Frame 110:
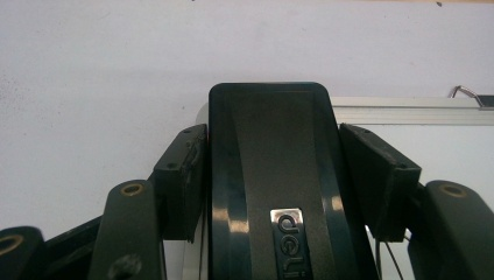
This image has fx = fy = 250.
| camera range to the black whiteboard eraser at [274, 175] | 7.8 centimeters |
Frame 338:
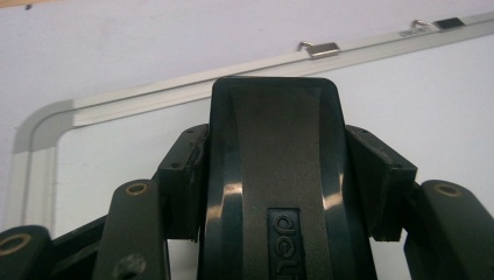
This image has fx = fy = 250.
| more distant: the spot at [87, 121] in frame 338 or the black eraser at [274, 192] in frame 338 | the spot at [87, 121] in frame 338 |
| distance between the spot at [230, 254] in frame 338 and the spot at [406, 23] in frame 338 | 20.7 centimeters |
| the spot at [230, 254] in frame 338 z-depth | 6.5 centimeters |
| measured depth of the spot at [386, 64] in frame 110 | 17.0 centimeters |
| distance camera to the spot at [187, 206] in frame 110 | 7.0 centimeters |
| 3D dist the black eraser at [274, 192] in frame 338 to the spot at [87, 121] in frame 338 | 10.2 centimeters |
